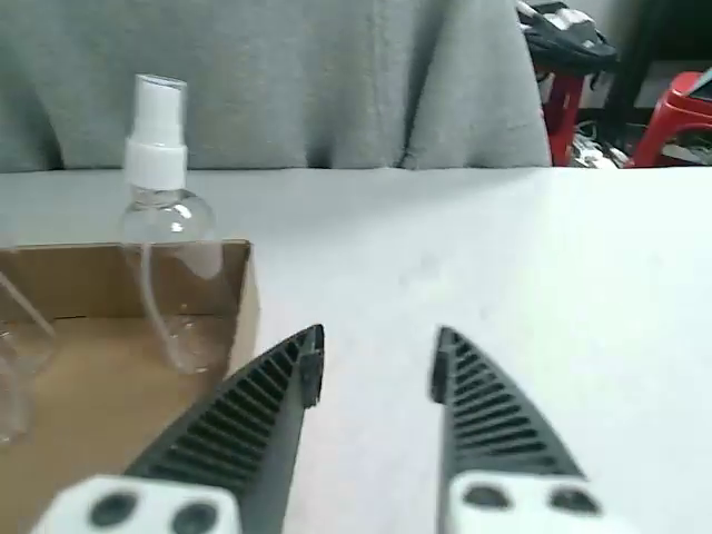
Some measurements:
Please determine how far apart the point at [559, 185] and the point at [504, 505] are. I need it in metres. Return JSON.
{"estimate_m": 0.390}

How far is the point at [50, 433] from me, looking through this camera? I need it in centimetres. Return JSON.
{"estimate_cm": 24.0}

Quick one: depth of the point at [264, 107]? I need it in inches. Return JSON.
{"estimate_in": 15.1}

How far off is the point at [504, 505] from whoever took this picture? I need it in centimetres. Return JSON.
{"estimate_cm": 7.3}

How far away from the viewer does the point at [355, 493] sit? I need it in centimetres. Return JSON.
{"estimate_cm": 22.0}

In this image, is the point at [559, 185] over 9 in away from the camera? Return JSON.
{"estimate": true}

